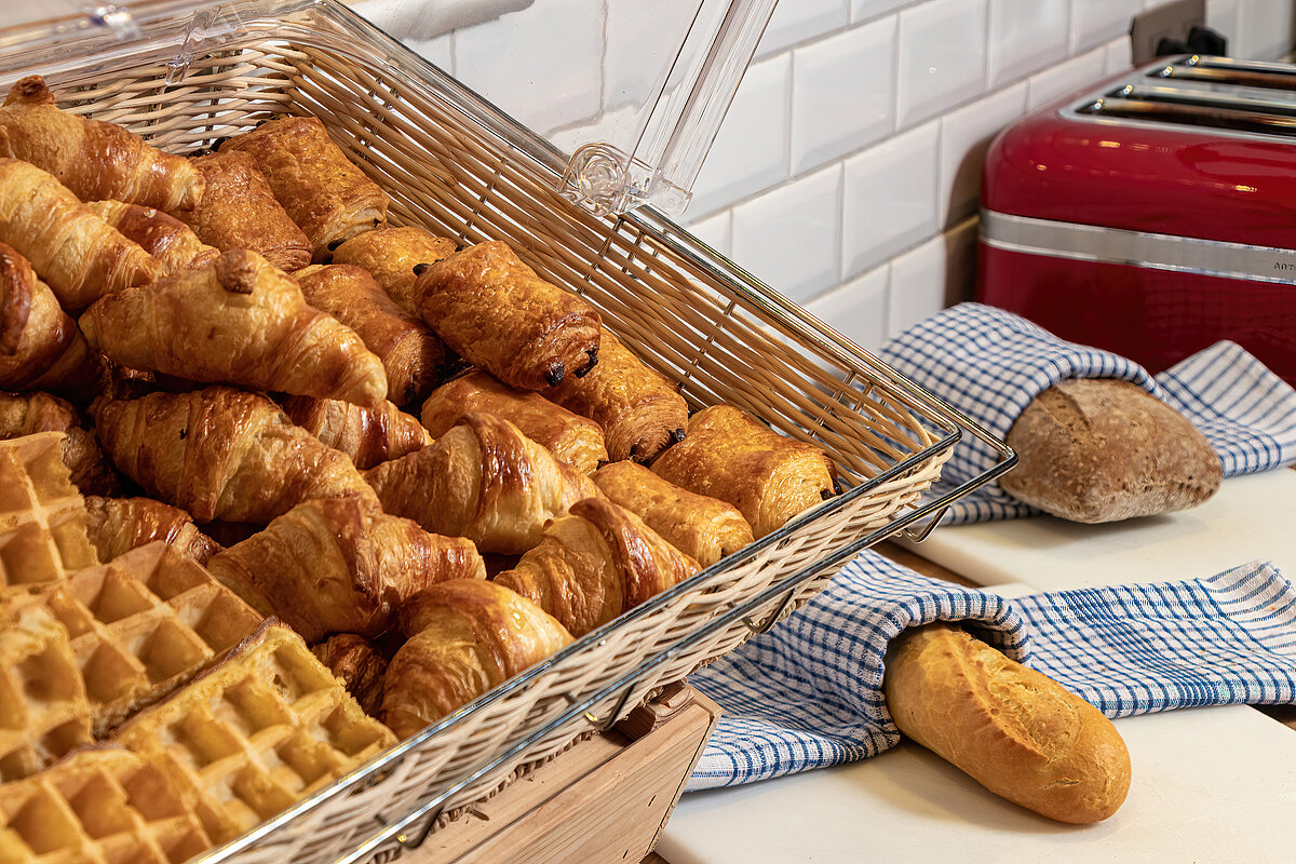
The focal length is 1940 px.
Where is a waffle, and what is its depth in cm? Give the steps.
Location: (257, 731)
Edge pixels: (117, 741), (358, 707)
Size in the image = √((358 − 117)² + (741 − 707)²) = 243 px
True size ≈ 8.9 cm
Depth = focal length × true size / size in the image = 1940 × 8.9 / 243 = 71.1 cm
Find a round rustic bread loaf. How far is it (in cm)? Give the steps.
Location: (1108, 454)
Edge pixels: (1010, 443), (1219, 467)
Size in the image = √((1219 − 1010)² + (467 − 443)²) = 210 px
True size ≈ 14.4 cm
Depth = focal length × true size / size in the image = 1940 × 14.4 / 210 = 133.0 cm
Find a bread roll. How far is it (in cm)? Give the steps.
Location: (1007, 725)
Edge pixels: (888, 651), (1123, 799)
Size in the image = √((1123 − 888)² + (799 − 651)²) = 278 px
True size ≈ 15.0 cm
Depth = focal length × true size / size in the image = 1940 × 15.0 / 278 = 104.7 cm
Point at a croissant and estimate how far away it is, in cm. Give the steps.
Location: (235, 332)
Edge pixels: (85, 311), (381, 363)
Size in the image = √((381 − 85)² + (363 − 311)²) = 301 px
True size ≈ 12.3 cm
Depth = focal length × true size / size in the image = 1940 × 12.3 / 301 = 79.3 cm
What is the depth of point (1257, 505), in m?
1.417
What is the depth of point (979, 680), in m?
1.062
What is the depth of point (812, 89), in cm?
145.9
